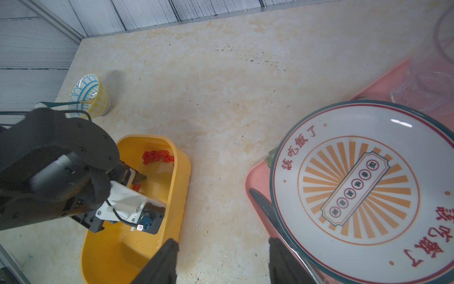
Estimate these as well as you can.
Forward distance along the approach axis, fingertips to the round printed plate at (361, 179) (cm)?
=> 10.5 cm.
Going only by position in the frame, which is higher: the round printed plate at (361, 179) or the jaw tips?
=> The round printed plate at (361, 179).
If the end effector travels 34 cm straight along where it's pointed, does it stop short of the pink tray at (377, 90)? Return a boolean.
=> False
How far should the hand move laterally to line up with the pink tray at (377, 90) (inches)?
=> Right: 8.7 in.
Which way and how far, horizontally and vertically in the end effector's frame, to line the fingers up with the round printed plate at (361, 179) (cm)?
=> Right: 17.4 cm and down: 3.3 cm.
